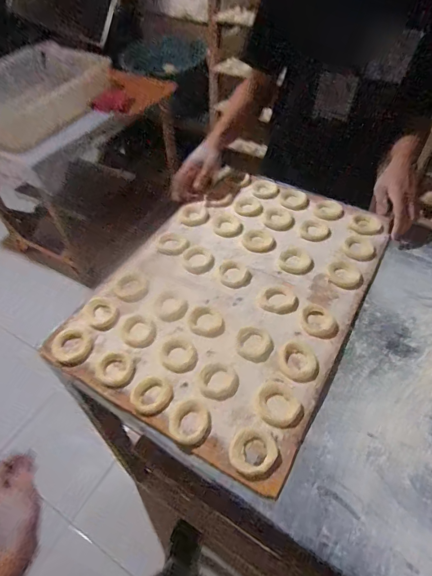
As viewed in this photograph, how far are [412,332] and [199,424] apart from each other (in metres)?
0.39

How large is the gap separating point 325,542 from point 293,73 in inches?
36.82

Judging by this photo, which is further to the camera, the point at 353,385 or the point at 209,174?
the point at 209,174

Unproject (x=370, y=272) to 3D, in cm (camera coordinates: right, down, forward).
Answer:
(29.4, -2.9, 67.6)

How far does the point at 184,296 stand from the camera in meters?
0.64

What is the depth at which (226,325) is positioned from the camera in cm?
60.1

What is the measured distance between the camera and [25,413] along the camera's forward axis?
4.997ft

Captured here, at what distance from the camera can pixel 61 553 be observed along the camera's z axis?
122.3 centimetres

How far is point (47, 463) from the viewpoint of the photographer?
4.678 ft

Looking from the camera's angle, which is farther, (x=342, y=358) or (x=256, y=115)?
(x=256, y=115)

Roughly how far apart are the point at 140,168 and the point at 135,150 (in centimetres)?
9.7

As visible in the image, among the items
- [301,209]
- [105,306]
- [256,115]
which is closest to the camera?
[105,306]

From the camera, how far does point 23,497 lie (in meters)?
0.44

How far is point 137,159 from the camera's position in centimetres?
202.3

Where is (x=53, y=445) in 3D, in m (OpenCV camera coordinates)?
(-0.671, 0.652, 1.471)

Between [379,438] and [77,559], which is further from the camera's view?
[77,559]

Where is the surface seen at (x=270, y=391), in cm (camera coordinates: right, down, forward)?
(7.9, 15.0, 51.9)

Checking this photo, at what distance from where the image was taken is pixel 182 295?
2.110 feet

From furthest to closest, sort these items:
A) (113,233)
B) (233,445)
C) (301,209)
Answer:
(113,233) → (301,209) → (233,445)

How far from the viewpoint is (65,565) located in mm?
1214

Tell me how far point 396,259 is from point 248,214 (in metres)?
0.32

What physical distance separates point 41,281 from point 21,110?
0.88 m

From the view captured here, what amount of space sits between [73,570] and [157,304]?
1168mm
